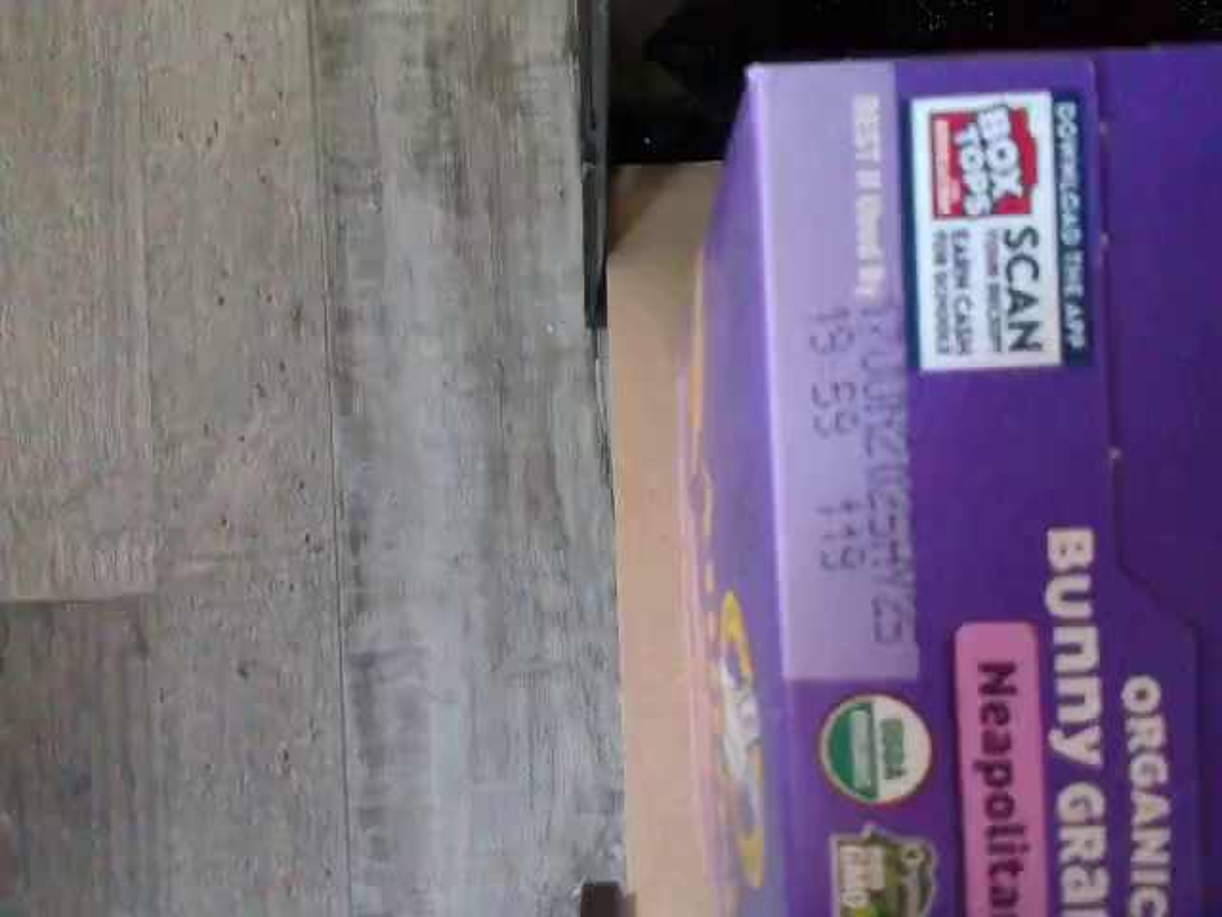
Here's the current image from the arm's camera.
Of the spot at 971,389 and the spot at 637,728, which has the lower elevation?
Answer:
spot at 637,728
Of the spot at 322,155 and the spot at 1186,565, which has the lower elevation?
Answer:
spot at 322,155
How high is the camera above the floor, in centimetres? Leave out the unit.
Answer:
37.8
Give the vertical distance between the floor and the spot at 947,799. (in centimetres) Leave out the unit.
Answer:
27.5
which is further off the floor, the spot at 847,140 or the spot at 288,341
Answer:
spot at 847,140
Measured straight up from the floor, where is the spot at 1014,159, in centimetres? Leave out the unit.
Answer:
27.7
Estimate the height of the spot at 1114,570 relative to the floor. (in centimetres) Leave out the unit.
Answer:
27.7
